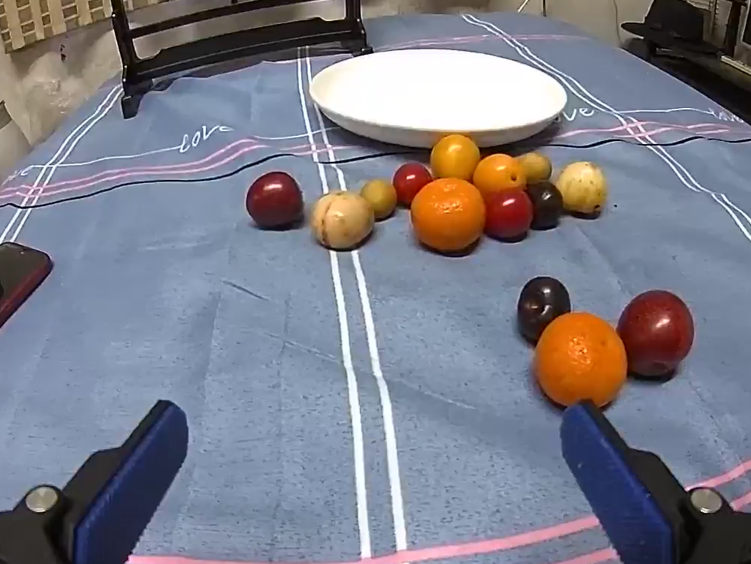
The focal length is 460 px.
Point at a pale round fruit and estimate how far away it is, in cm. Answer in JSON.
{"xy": [341, 216], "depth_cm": 27.9}
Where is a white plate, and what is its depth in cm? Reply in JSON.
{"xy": [408, 97], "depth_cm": 46.9}
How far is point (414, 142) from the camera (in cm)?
35.5
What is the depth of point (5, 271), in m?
0.284
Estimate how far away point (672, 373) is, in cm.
19.4
